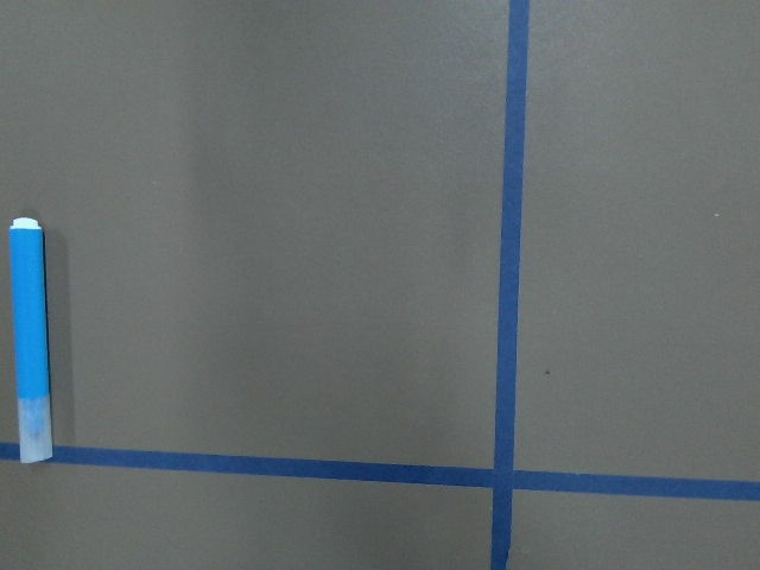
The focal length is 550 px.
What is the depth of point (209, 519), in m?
0.30
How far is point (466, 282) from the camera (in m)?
0.29
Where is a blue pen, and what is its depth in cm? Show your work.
Position in the image: (30, 339)
Edge pixels: (25, 217), (36, 462)
Size in pixels = √((36 - 25)² + (462 - 217)²) = 245 px
Actual size ≈ 13.6 cm
Distance from the camera = focal length · actual size / size in pixels = 550 · 13.6 / 245 = 30.5 cm
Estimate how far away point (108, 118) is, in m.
0.30
